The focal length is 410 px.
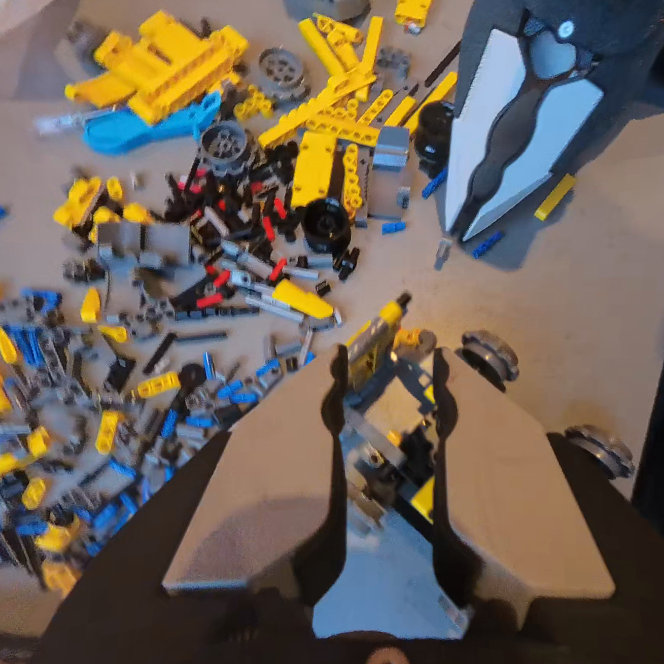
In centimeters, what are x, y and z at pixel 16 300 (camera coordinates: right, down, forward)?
(-18.8, -1.5, 29.1)

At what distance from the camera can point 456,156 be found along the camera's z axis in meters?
0.247

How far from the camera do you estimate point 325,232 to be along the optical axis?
27.6 cm

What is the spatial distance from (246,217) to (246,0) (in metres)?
0.185

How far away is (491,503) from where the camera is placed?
6.9 cm

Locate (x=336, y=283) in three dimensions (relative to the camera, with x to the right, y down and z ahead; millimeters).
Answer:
(7, -29, 278)

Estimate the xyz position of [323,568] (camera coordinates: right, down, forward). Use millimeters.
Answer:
(-1, 42, 68)

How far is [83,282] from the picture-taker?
0.972ft

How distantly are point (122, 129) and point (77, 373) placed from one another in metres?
0.168

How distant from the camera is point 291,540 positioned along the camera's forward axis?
0.067m

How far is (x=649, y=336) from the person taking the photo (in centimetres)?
23.9

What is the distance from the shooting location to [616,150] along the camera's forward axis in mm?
285

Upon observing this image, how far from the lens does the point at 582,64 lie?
210 mm

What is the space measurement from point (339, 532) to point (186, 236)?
24.3 centimetres

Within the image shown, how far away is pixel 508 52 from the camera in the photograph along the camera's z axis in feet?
0.707
